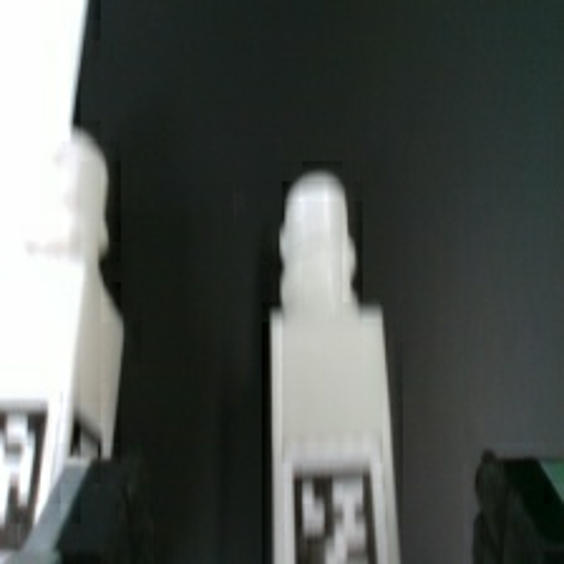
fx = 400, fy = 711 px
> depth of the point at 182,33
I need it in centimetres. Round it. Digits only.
16
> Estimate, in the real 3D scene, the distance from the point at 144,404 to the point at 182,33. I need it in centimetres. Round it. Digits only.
9
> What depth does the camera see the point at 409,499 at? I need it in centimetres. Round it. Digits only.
13
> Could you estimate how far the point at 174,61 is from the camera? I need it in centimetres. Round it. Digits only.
16
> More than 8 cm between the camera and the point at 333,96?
Yes.
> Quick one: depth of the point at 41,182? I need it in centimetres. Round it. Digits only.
12
